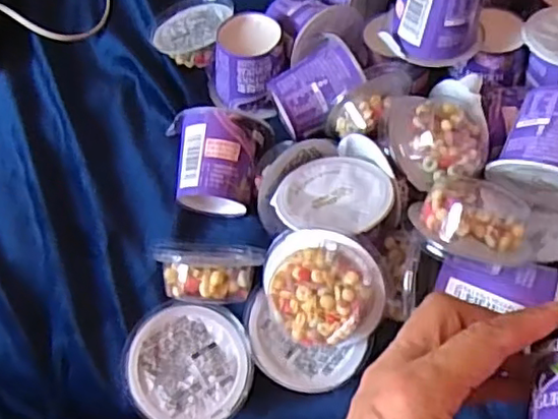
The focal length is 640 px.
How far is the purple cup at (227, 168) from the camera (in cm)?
43.6
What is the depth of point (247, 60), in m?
0.47
